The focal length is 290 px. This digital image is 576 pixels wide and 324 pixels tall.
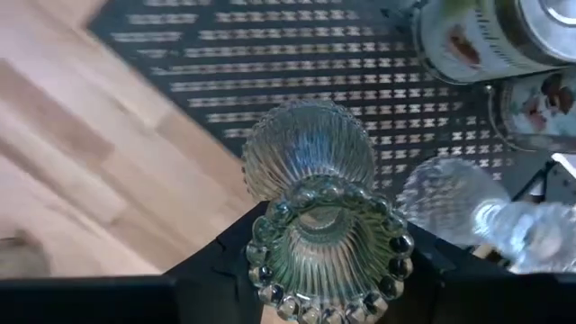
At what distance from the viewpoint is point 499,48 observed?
14.9 cm

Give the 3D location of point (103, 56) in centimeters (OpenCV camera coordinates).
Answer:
(-21.1, -11.9, 32.0)

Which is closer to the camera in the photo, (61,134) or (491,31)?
(491,31)

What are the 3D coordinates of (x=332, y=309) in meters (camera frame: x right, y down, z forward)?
(0.011, 0.041, 0.080)

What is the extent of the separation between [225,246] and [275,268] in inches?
0.66

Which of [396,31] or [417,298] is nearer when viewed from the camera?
[417,298]

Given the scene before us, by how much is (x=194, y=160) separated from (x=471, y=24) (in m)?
0.293

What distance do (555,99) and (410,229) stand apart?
16.1cm

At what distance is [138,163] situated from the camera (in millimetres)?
339

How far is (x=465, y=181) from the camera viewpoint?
0.211m

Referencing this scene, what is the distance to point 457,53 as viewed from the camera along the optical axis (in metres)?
0.177

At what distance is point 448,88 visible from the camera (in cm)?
21.6

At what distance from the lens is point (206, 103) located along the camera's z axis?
20.4cm

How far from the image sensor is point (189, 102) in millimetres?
203

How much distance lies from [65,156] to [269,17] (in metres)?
0.293

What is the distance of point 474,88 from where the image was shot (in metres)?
0.219

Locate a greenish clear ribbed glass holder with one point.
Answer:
(310,170)

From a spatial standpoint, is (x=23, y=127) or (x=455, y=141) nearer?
(x=455, y=141)
